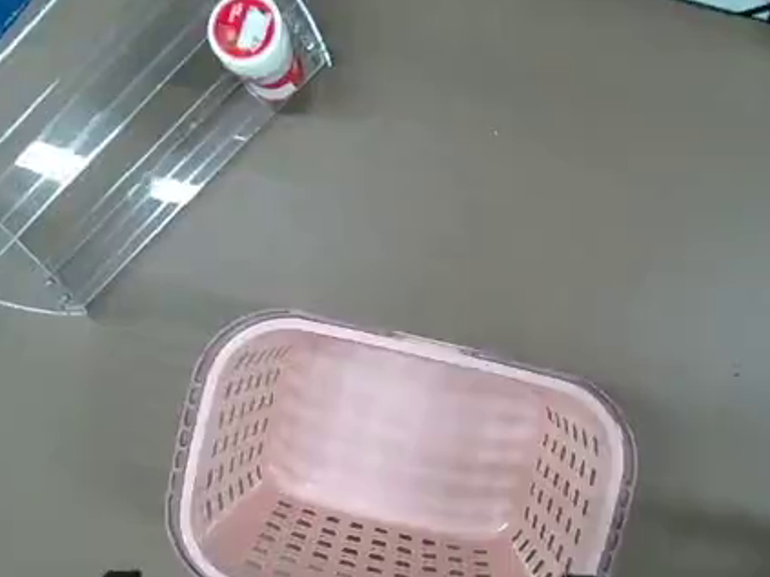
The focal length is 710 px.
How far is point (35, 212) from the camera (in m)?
0.628
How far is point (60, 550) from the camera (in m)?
0.660
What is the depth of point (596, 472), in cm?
48.8
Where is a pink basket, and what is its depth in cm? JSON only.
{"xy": [403, 483], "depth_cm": 64.0}
